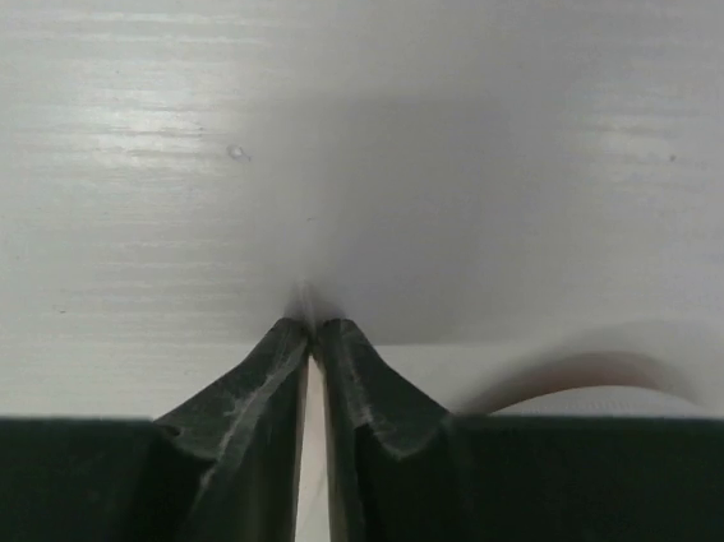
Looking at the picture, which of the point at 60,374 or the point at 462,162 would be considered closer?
the point at 462,162

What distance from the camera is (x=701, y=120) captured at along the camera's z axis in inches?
4.86

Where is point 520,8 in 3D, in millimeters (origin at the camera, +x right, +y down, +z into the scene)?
(31, -51, 109)

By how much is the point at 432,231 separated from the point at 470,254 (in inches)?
0.48

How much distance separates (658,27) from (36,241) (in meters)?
0.146

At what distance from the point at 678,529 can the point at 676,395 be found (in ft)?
0.525

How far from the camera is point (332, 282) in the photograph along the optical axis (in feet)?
0.464

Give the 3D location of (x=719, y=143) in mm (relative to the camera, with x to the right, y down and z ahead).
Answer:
(79, -28, 127)

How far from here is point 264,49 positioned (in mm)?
109

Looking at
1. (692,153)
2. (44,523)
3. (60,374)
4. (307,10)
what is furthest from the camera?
(60,374)

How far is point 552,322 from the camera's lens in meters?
0.152

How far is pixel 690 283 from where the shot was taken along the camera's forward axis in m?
0.148

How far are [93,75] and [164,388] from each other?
0.090 metres

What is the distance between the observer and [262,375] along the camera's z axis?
0.329ft

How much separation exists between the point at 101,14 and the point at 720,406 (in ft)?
0.645

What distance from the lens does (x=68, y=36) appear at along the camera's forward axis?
0.105 m

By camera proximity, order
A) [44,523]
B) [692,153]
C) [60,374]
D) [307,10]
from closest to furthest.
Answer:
1. [44,523]
2. [307,10]
3. [692,153]
4. [60,374]

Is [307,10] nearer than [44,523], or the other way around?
[44,523]

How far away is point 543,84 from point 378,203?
43 millimetres

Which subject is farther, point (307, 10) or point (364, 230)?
point (364, 230)

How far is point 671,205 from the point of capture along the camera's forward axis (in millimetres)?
135

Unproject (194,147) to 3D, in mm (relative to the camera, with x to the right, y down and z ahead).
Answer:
(-37, -28, 119)

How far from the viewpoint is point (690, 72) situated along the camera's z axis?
0.118 m
